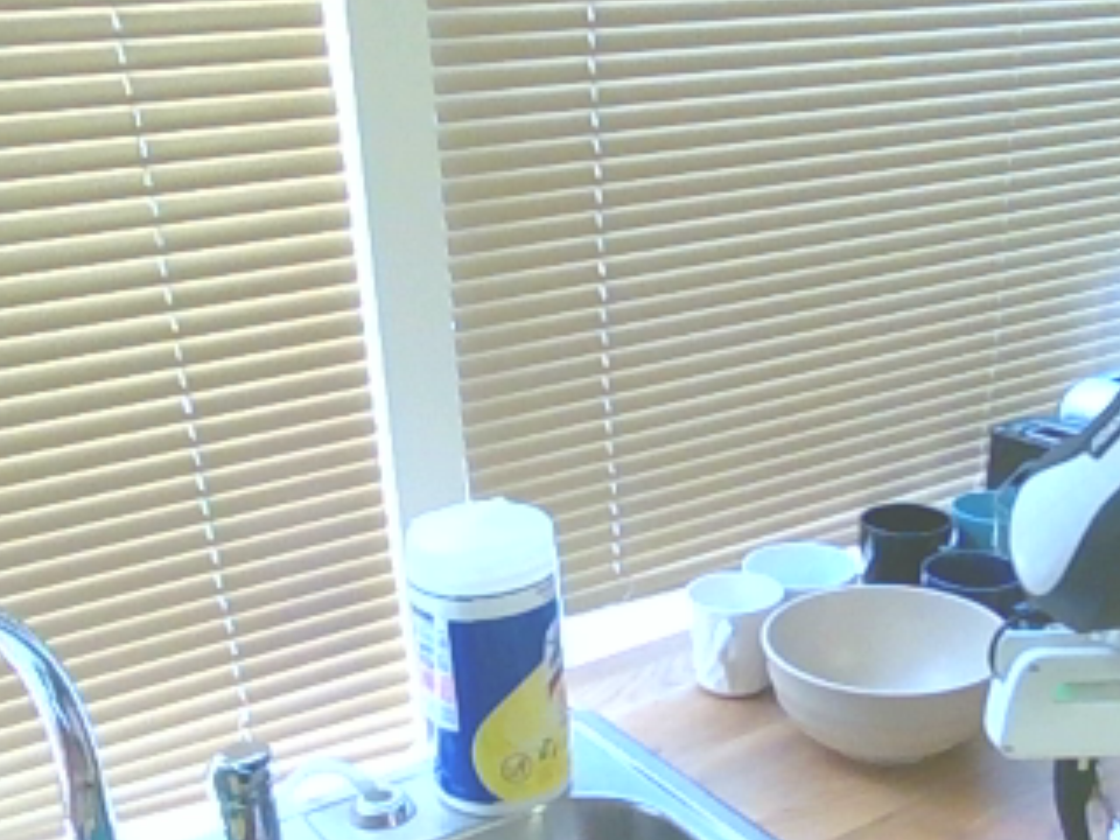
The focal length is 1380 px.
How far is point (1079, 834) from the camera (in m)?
0.88
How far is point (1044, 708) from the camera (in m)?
0.84
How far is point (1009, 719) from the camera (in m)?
0.84
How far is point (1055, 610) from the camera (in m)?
0.70
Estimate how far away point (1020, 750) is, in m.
0.85
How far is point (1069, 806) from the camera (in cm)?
87.6
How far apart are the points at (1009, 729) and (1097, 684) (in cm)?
5.8
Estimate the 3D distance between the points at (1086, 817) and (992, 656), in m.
0.13
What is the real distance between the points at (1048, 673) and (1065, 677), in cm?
1.1
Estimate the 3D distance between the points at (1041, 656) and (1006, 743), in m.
0.06
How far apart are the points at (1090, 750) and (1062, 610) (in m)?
0.19
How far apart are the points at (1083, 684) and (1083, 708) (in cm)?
1.6
